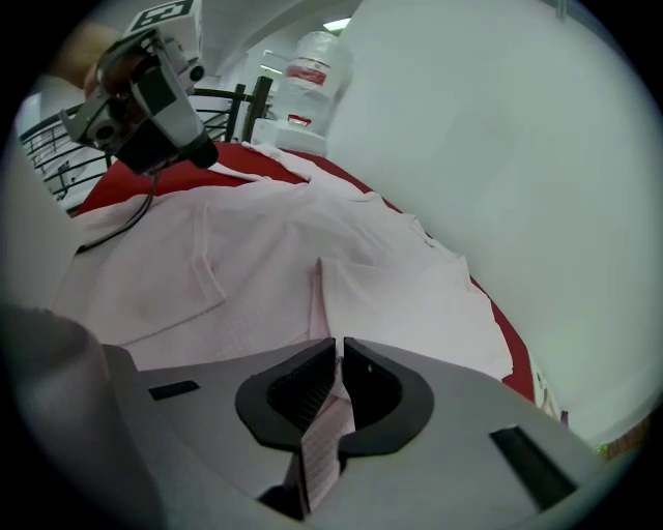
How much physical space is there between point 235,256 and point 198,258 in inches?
1.38

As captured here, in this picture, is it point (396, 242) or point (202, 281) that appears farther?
point (396, 242)

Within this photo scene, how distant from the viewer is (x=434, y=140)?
399mm

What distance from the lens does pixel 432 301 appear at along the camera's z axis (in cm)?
20.9

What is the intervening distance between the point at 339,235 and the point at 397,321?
0.137 m

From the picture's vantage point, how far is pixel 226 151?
31.4 centimetres

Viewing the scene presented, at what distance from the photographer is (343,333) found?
0.125 meters

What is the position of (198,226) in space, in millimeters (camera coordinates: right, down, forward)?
(-152, -40, 133)

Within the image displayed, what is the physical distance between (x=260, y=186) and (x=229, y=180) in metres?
0.069

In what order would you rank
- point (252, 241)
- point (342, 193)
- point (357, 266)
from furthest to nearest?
point (342, 193), point (357, 266), point (252, 241)

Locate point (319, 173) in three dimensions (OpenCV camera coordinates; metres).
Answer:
(-0.056, -0.262, 0.419)

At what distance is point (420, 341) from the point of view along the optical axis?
0.483ft

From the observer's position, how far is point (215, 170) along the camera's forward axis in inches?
8.95

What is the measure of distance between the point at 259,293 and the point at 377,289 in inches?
4.82

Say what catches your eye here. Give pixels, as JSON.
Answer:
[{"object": "pink fabric", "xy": [323, 444]}]

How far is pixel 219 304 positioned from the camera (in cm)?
10.1

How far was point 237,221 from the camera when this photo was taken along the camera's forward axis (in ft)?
0.535

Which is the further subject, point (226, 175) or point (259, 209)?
point (226, 175)
